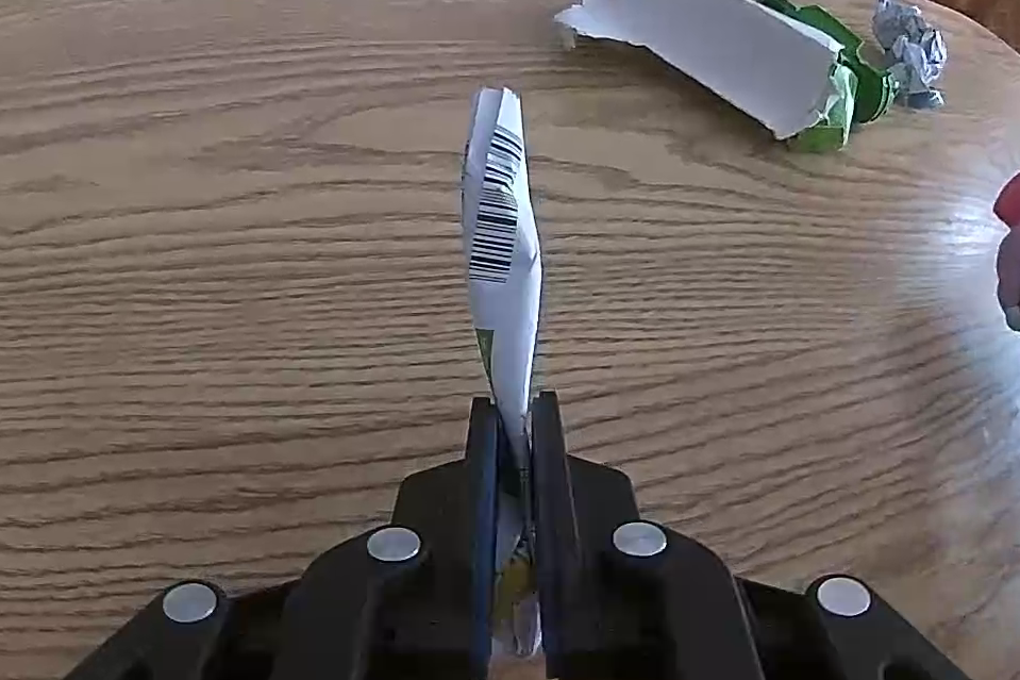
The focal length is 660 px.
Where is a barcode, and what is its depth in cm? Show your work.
Position in the image: (494, 233)
Opposite edges: (487, 279), (511, 134)
Size in pixels = sqrt((511 - 487)**2 + (279 - 134)**2) = 147 px
Real size ~ 2.2 cm
Distance from the camera = focal length * real size / size in pixels = 660 * 2.2 / 147 = 9.9 cm
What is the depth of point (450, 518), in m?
0.09
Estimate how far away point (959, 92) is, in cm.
34.0
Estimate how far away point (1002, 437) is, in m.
0.17
